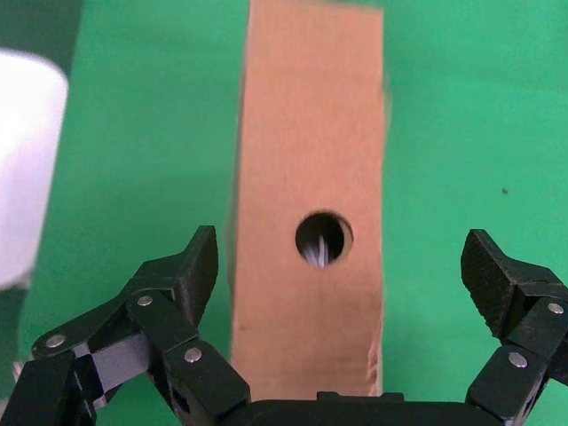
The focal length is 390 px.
1. Depth reading at the spot at pixel column 549, row 240, in cm?
35.1 cm
2. Say the depth of the spot at pixel column 188, row 120. Report lengths in cm.
35.1 cm
3. I need the actual distance from the spot at pixel column 465, row 124 to the spot at pixel column 54, row 278, not the on-screen one. Report lengths in cm.
39.7 cm
4. Estimate the distance from the camera to the spot at pixel column 31, row 306. Report lengths in cm.
33.3 cm
5. The spot at pixel column 465, row 124 is how far from the camera, in cm?
37.1 cm
6. does the spot at pixel column 118, row 198 exceed 20 cm in distance from the camera
yes
